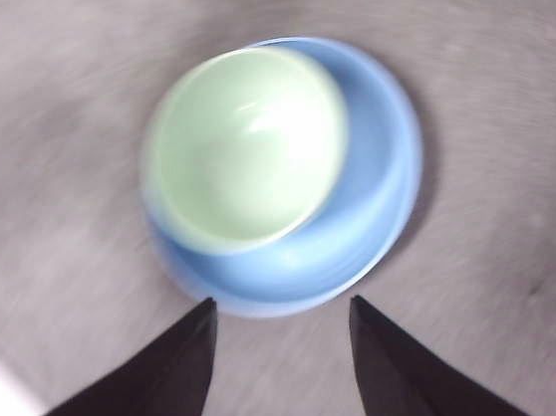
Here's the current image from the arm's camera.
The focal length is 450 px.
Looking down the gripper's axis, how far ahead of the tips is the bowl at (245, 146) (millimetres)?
234 mm
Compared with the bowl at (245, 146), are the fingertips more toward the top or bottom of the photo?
bottom
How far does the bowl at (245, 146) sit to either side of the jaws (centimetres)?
2.8 cm left
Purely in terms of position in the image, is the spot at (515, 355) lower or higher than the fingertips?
lower
